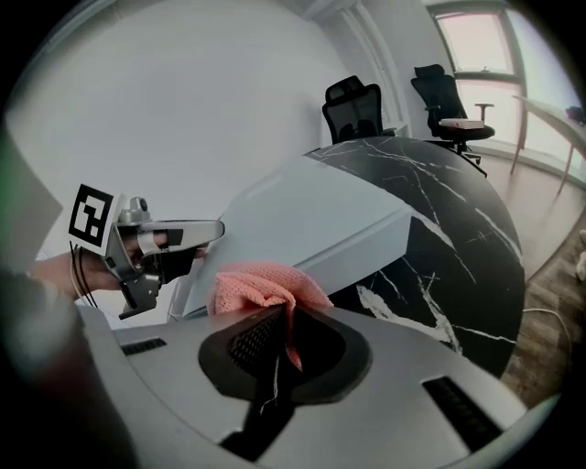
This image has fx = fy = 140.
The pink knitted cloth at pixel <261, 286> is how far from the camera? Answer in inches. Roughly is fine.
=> Estimated at 4 inches.
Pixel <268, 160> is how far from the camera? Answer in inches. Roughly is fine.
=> Estimated at 36 inches.
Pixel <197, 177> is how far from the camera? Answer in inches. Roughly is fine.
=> Estimated at 28 inches.
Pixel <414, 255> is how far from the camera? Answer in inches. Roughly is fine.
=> Estimated at 4 inches.
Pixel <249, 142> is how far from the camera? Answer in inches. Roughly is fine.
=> Estimated at 32 inches.
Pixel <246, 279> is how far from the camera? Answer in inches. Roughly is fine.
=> Estimated at 4 inches.
